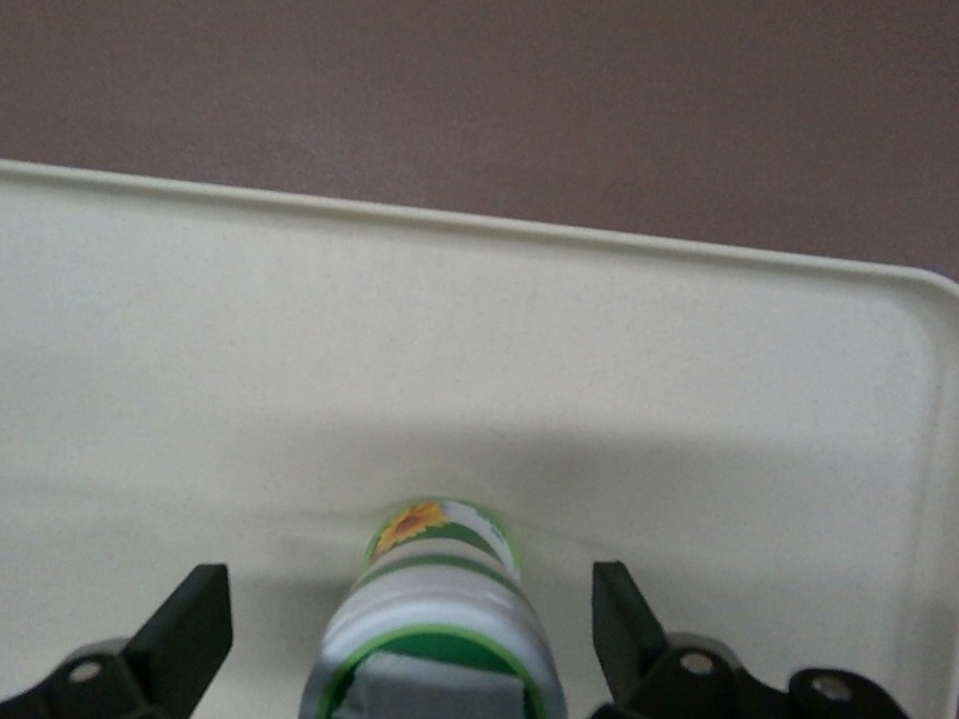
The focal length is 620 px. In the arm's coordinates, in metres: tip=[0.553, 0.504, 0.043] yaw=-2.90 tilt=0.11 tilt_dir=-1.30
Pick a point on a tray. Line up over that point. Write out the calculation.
Tray: pixel (175, 373)
Spot straight below the gripper: (414, 568)
Gap right in the image ≈ -0.081 m
Gap up in the image ≈ 0.049 m
Image right, in the arm's axes = (cos(yaw), sin(yaw)) = (cos(-2.90), sin(-2.90)) = (-0.971, -0.239)
Image up, in the arm's axes = (-sin(yaw), cos(yaw)) = (0.239, -0.971)
Move = gap right × image right + gap up × image up = -0.081 × (-0.971, -0.239) + 0.049 × (0.239, -0.971) = (0.090, -0.028) m
Goal = tip + move = (0.553, 0.504) + (0.090, -0.028) = (0.643, 0.476) m
Length of the move = √(0.090² + (-0.028)²) = 0.094 m
Lined up to begin with (within 0.02 m)? 0.094 ≥ 0.02, so no
